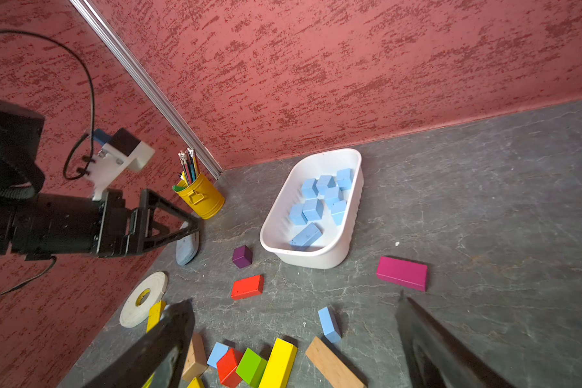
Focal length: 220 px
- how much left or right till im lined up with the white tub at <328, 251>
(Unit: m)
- Measured sideways from the fingers, the position of the white tub at <328, 251> is 0.050 m to the right.
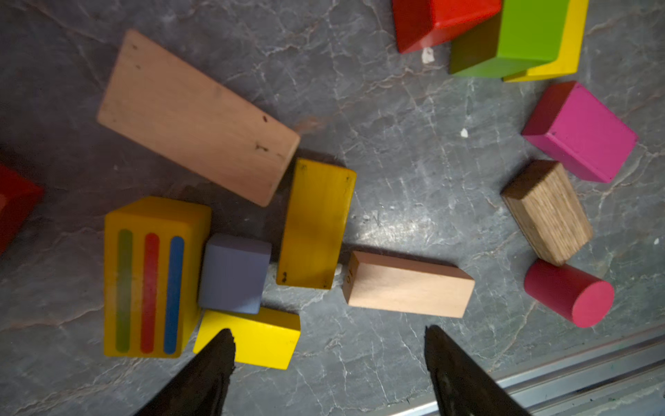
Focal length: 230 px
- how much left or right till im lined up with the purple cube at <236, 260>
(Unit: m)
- Measured sideways from the fingers, the position of the purple cube at <236, 260> is 0.043 m to the left.
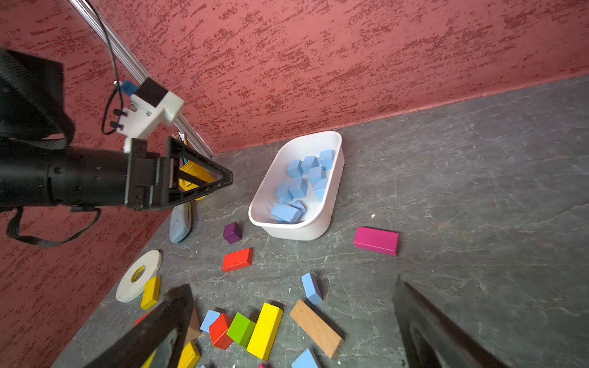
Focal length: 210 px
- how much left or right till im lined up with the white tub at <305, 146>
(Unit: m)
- Measured sideways from the fingers, the position of the white tub at <305, 146> is 0.034 m to the right.
